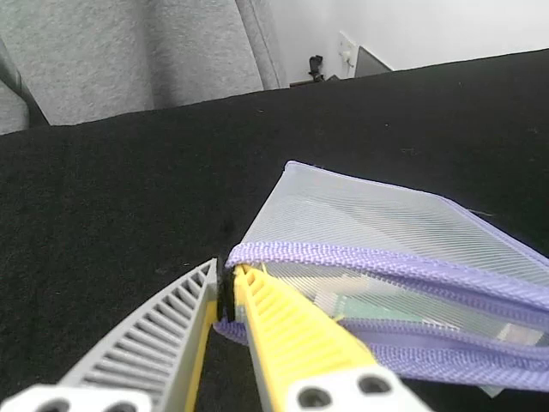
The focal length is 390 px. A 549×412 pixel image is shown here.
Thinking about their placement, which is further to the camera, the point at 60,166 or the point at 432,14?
the point at 432,14

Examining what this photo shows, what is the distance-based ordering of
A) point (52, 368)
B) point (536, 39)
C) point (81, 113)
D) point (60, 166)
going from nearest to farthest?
point (52, 368) → point (60, 166) → point (81, 113) → point (536, 39)

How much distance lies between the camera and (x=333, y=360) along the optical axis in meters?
0.081

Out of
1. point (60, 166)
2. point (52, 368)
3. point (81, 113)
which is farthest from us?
point (81, 113)

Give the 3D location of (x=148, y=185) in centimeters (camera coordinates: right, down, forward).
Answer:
(-9.6, -1.3, 32.6)

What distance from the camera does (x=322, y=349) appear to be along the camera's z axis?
0.084 m

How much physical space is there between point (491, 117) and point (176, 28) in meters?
0.409

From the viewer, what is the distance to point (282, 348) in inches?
3.41

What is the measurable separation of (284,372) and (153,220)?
0.786 feet

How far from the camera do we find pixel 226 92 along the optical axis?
609 millimetres

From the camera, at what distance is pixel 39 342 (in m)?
0.242

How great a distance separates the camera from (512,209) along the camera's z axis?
0.323m

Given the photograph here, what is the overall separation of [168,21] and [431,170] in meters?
0.392

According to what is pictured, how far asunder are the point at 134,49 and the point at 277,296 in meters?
0.447

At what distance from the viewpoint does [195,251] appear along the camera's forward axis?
282mm

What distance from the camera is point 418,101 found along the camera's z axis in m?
0.428

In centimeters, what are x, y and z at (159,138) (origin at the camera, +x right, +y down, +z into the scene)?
(-9.7, -5.8, 36.1)

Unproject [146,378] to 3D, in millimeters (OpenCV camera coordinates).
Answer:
(-24, 35, 78)

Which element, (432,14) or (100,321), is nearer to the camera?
(100,321)

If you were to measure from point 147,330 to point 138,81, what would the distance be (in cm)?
45.6

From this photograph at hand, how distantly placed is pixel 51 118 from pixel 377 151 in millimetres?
364

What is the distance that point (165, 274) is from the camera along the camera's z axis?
10.56 inches

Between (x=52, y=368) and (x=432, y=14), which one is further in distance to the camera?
(x=432, y=14)
